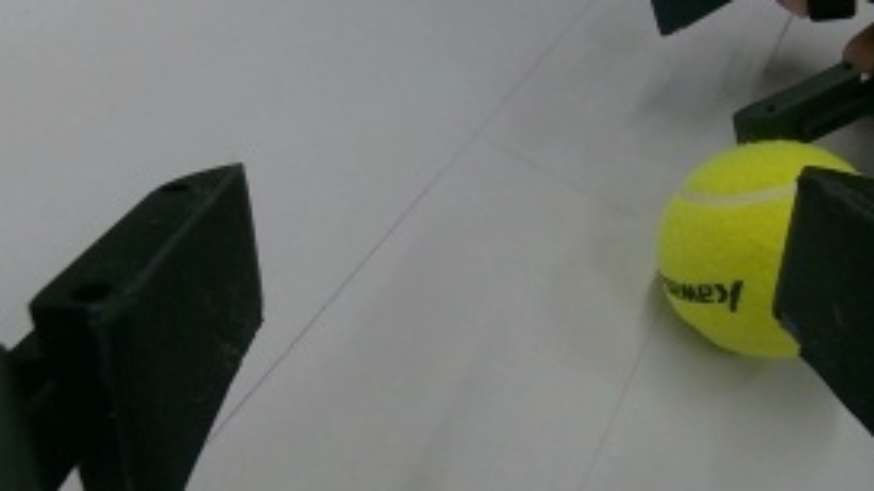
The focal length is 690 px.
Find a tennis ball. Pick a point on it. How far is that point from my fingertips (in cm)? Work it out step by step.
Where the fingertips would meet: pixel (505, 238), depth ≈ 10.8 cm
Tennis ball: pixel (725, 215), depth ≈ 19.3 cm
Ahead = object depth - fingertip depth = 19.3 - 10.8 = 8.5 cm
Right of the fingertips ≈ 6.5 cm
Down from the fingertips ≈ -1.0 cm
Total distance = √(ahead² + right² + down²) = √(8.5² + 6.5² + (-1.0)²) = 10.7 cm
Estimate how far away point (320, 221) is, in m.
0.233
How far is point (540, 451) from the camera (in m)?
0.197
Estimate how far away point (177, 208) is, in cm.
8.8
